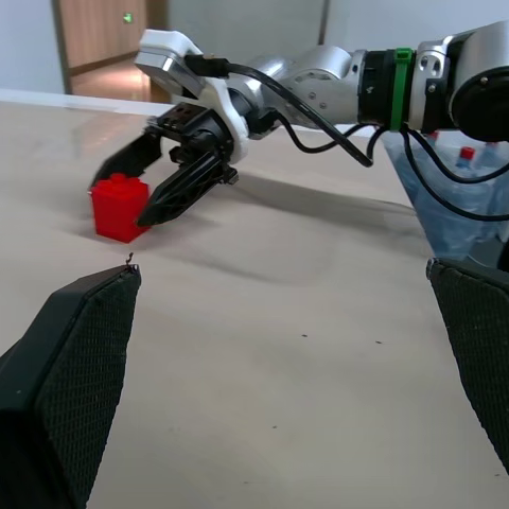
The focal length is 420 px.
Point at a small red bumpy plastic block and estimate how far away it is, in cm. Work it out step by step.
Pixel: (119, 196)
Edges: (120, 174), (120, 240)
Span in pixels = 240 - 174 = 66 px
Physical span: about 5.0 cm
Distance = focal length * physical span / span in pixels = 420 * 5.0 / 66 = 31.8 cm
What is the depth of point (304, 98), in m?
0.353
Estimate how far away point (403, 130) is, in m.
0.357
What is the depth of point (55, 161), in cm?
45.7
